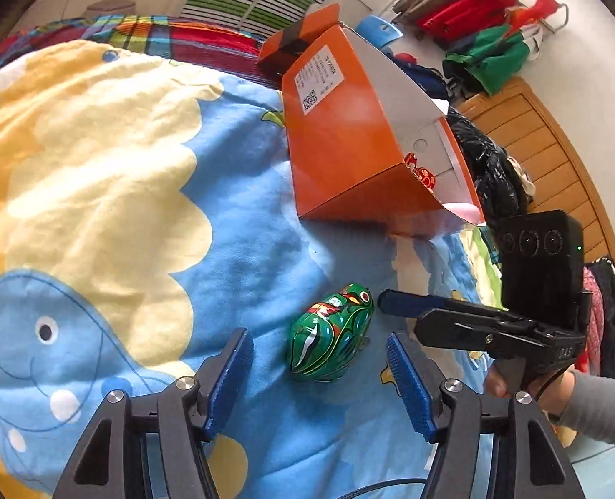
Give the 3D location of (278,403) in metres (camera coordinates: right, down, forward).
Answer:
(-0.015, 0.076, 0.110)

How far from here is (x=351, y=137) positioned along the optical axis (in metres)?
0.153

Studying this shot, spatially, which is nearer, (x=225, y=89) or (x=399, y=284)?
(x=225, y=89)

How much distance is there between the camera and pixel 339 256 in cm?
18.4

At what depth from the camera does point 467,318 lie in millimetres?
106

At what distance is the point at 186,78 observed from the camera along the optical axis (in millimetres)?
152

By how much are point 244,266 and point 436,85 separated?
1367mm

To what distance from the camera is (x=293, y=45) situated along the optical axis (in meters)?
0.229

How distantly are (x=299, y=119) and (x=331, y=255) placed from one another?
11.7 cm

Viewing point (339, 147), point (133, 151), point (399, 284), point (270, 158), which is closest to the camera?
point (133, 151)

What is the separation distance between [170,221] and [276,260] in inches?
2.48

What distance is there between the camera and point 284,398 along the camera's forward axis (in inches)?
4.49

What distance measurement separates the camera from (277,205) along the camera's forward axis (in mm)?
167

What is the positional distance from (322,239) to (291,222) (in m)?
0.026

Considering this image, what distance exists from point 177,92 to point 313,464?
249 mm

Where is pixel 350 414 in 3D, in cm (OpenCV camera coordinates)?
(2.6, 10.1, 13.3)

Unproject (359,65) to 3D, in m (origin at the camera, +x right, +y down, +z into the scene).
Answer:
(0.035, -0.132, 0.146)

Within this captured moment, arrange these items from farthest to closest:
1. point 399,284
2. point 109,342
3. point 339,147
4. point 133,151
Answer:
point 399,284, point 339,147, point 133,151, point 109,342

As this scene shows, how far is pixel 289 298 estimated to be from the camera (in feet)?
0.461

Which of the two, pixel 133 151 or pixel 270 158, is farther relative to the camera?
pixel 270 158

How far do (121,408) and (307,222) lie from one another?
159 mm

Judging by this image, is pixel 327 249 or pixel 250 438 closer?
pixel 250 438

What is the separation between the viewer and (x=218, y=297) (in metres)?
0.116
